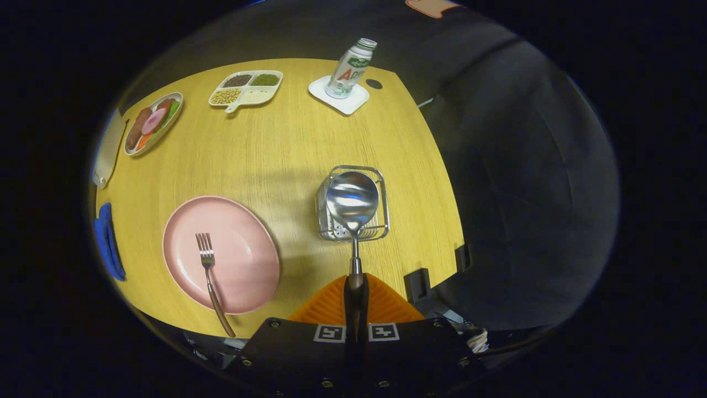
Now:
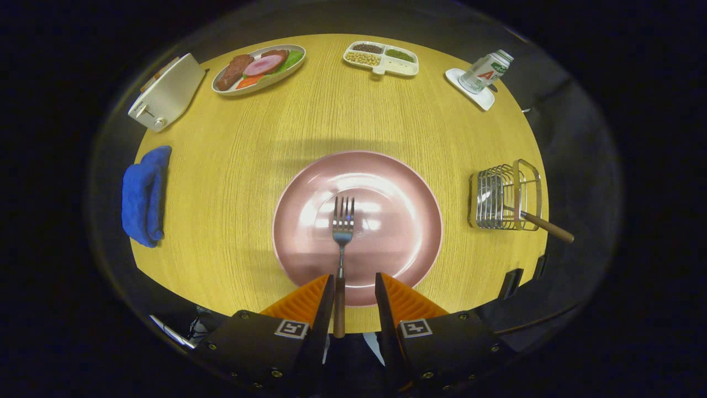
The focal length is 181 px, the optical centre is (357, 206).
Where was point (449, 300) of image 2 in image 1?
hidden
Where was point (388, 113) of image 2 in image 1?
[233, 150]
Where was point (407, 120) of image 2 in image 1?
[249, 153]
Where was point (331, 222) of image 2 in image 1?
[198, 255]
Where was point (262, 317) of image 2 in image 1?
on the gripper
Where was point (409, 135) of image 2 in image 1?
[250, 167]
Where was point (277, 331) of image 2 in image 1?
on the gripper
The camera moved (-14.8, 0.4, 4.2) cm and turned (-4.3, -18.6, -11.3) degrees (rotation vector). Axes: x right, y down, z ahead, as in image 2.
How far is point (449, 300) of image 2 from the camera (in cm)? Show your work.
In image 1: hidden, so can't triangulate
Depth ≈ 23.7 cm
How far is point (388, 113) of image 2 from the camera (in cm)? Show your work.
In image 1: (233, 150)
Lens distortion: too large to triangulate
Depth ≈ 24.8 cm
